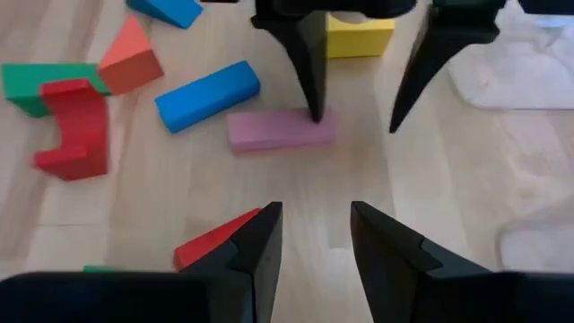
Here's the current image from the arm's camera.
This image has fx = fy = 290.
Q1. How far back from the lens is the pink block at (280, 128)? Use a full sentence.
A1. The scene depth at the pink block at (280, 128) is 208 mm.

Q2. Which one is farther, camera-wise: the point at (300, 299) or the point at (137, 91)? Use a full sentence.
A2. As for the point at (300, 299) and the point at (137, 91), the farther away is the point at (137, 91).

Q3. Determine whether the red arch at (77, 126) is positioned at a distance of less than 500 mm from the camera. Reply YES or NO.
A3. YES.

Q4. Give me the range from the camera to the point at (559, 68). Use a full sentence.
A4. The distance between the lens and the point at (559, 68) is 254 mm.

Q5. From where this photo was taken, how far away is the point at (325, 20)? Use a full sentence.
A5. Relative to the camera, the point at (325, 20) sits at a depth of 181 mm.

Q6. Camera-to-point at (121, 94) range? Use a full sentence.
A6. From where the picture was taken, the point at (121, 94) is about 224 mm away.

